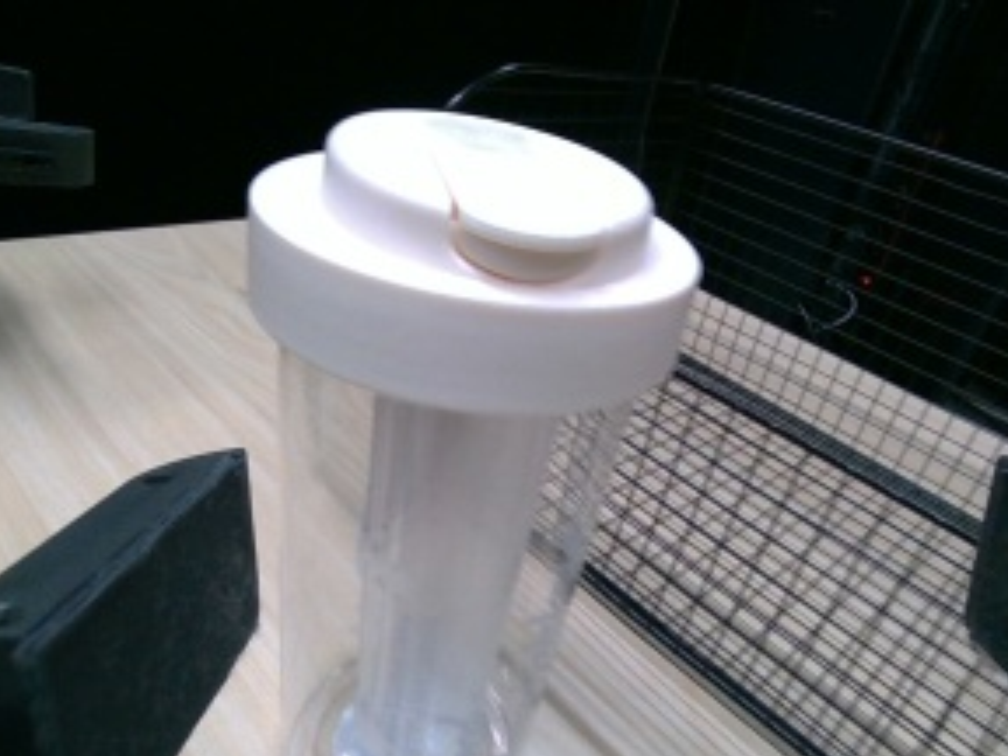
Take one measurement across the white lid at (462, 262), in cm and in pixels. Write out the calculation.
Physical size ~ 7.4 cm
Endpoints: (251, 220), (687, 307)
Size in the image = sqrt((687 - 251)**2 + (307 - 220)**2) = 445 px
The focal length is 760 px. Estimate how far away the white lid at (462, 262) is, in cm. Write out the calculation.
Depth = focal length * physical size / size in the image = 760 * 7.4 / 445 = 12.6 cm
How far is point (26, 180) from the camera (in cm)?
31.5
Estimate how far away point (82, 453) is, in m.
0.32
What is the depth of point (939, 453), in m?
0.47
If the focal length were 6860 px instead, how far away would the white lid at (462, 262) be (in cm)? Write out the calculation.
Depth = focal length * physical size / size in the image = 6860 * 7.4 / 445 = 114.1 cm
